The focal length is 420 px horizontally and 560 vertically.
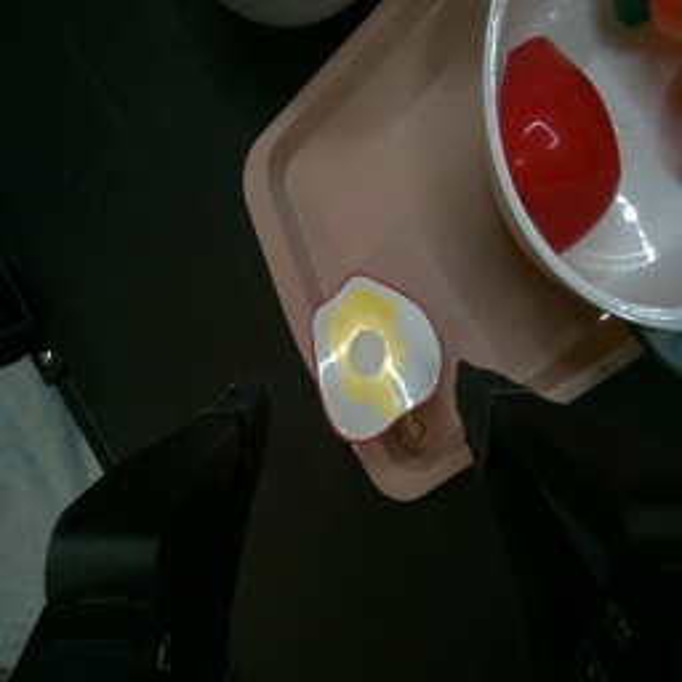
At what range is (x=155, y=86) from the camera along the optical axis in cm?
23.5

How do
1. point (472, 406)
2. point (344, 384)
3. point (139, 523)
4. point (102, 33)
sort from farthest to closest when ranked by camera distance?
1. point (102, 33)
2. point (344, 384)
3. point (472, 406)
4. point (139, 523)

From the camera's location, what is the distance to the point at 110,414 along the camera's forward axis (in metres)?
0.25

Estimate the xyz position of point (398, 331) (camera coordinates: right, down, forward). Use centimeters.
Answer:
(2.3, -0.2, 17.2)

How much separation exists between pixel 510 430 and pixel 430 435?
0.09 metres

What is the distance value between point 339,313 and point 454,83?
92 mm

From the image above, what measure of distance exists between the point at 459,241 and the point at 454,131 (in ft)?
0.12

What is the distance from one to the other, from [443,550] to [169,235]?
0.19 metres

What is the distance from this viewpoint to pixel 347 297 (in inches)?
6.89

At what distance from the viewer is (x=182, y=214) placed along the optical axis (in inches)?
9.15

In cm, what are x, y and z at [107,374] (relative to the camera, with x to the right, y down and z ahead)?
(-14.3, 1.6, 25.2)

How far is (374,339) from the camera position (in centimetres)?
17.3

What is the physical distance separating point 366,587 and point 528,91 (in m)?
0.18

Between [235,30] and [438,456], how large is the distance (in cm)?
19.4

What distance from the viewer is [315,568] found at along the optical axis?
220 millimetres

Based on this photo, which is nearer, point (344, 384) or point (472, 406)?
point (472, 406)

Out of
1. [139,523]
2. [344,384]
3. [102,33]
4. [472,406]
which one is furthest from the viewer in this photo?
[102,33]

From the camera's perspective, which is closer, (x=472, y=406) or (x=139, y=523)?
(x=139, y=523)

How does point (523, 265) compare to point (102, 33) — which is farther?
point (102, 33)

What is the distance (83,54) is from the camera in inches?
9.78

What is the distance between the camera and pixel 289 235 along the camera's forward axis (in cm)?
19.9

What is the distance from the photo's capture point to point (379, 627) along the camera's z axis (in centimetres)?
21.2

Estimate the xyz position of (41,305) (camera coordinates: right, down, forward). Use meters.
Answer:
(-0.194, -0.016, 0.266)
